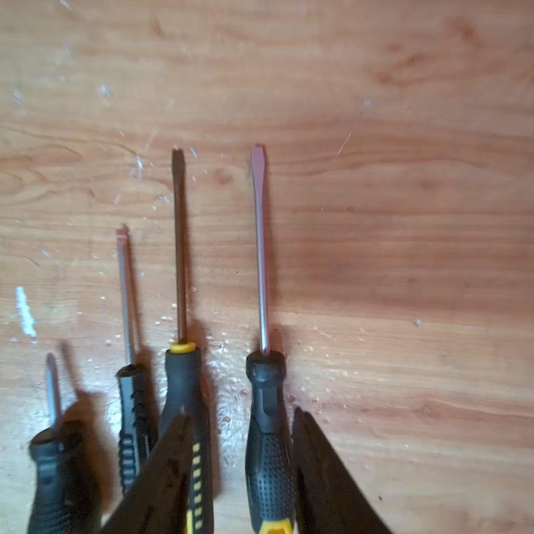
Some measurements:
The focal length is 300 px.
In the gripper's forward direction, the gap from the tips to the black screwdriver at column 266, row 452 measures 3 cm.
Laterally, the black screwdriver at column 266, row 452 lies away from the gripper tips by 1 cm right.
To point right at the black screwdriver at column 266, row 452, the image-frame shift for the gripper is down.
